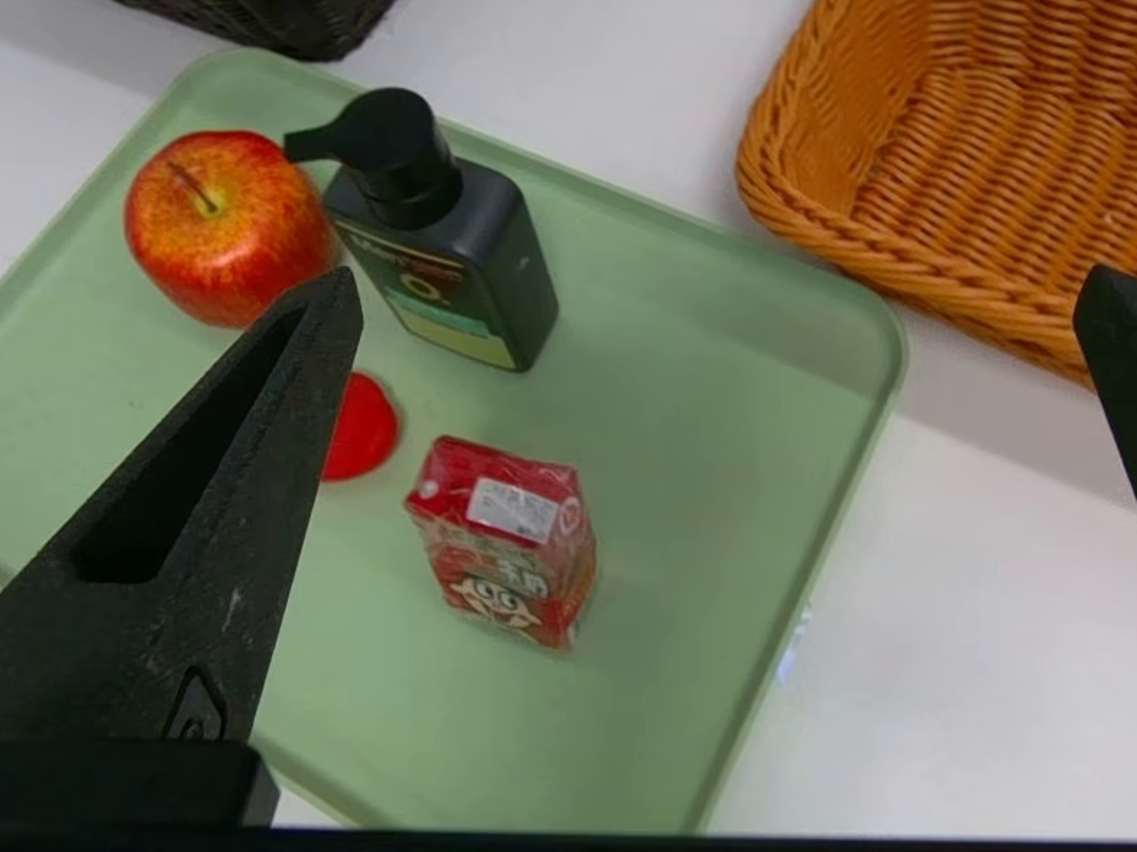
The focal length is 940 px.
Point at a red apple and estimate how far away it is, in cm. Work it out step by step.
Position in the image: (224, 213)
Edge pixels: (149, 276), (300, 170)
Size in pixels = sqrt((300 - 149)^2 + (276 - 170)^2) = 184 px
Physical size ≈ 7.0 cm
Depth = focal length * physical size / size in pixels = 940 * 7.0 / 184 = 35.8 cm
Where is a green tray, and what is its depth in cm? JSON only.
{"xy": [706, 391], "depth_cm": 38.4}
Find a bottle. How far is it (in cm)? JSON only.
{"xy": [430, 213], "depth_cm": 30.4}
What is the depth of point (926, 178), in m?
0.408
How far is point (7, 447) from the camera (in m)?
0.397
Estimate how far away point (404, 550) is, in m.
0.364
